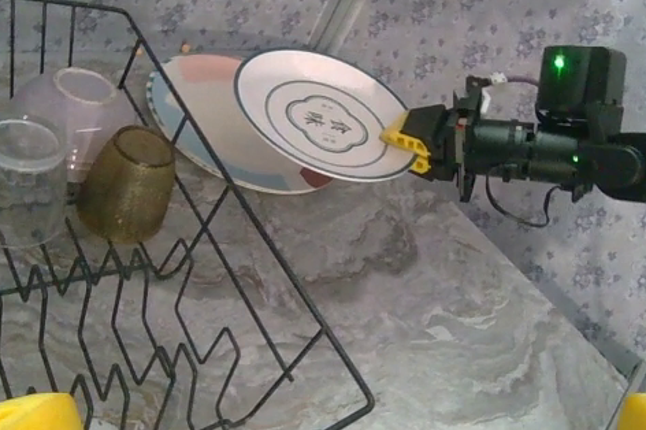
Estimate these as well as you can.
How long does the amber cup near (123, 197) measure from end to end?
1) 9.7 cm 2) 5.4 cm 3) 3.0 cm 4) 1.7 cm
=> 1
Determine the physical width of the amber cup near (123, 197).
1) 3.8 cm 2) 6.5 cm
=> 2
How far apart are the lavender bowl near (78, 99) and the amber cup near (123, 197) in real space, point to point?
1) 6.1 cm 2) 10.1 cm 3) 3.7 cm
=> 2
how far away is the amber cup near (123, 197) from the camera in this shot
1) 42.2 cm 2) 23.2 cm
=> 1
